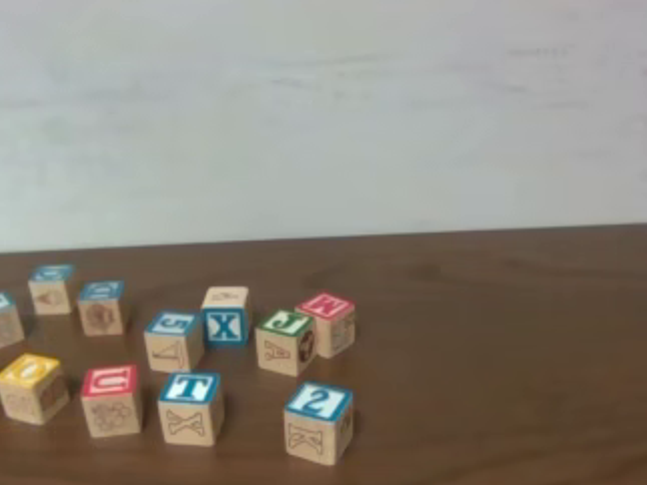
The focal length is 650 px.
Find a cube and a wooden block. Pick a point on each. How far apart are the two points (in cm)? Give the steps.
Cube: at (113, 387), depth ≈ 37.7 cm
Wooden block: at (321, 405), depth ≈ 34.6 cm
Offset in the image plane ≈ 11.7 cm
Depth offset = 37.7 - 34.6 = 3.1 cm
Total distance = √(offset in the image plane² + depth offset²) = √(11.7² + 3.1²) = 12.1 cm
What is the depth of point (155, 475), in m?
0.356
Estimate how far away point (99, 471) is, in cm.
36.2
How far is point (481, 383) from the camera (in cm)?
40.5
